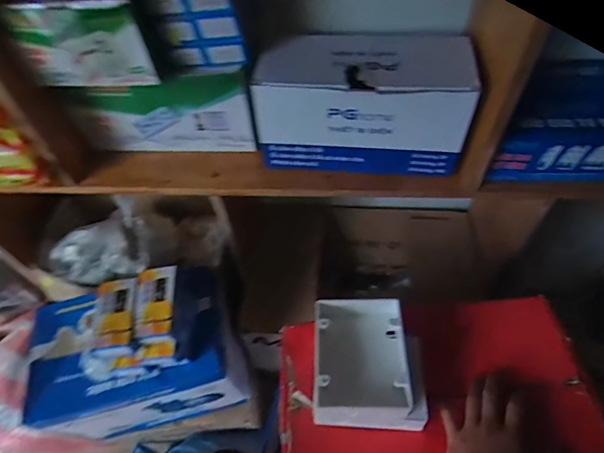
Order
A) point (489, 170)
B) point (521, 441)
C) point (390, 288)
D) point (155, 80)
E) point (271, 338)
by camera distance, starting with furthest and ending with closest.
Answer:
point (390, 288) > point (271, 338) > point (489, 170) > point (155, 80) > point (521, 441)

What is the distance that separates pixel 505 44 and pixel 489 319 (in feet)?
1.19

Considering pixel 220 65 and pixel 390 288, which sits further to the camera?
pixel 390 288

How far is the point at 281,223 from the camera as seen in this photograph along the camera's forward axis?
0.82 metres

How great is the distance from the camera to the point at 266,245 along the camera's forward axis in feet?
2.67

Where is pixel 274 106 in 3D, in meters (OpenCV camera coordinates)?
(-0.037, -0.160, 0.538)

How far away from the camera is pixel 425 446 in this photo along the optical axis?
474mm

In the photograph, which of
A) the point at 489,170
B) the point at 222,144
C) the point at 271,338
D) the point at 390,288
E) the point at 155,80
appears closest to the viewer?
the point at 155,80

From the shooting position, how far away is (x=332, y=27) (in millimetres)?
693

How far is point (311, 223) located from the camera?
2.803ft

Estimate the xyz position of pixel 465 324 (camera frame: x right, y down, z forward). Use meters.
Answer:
(0.239, 0.143, 0.591)

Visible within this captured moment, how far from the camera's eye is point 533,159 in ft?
1.82

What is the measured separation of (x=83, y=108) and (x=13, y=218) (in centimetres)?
34.9

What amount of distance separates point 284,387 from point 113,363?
27.5cm

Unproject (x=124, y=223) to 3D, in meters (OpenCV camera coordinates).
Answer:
(-0.349, -0.006, 0.795)

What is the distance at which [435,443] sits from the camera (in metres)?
0.47

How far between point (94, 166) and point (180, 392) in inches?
15.68

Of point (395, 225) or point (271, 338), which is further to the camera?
point (395, 225)

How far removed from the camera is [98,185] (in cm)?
62.8

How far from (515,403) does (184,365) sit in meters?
0.47

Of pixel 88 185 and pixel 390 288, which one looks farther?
pixel 390 288

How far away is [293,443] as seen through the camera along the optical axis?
487 mm

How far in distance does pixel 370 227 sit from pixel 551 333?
423mm
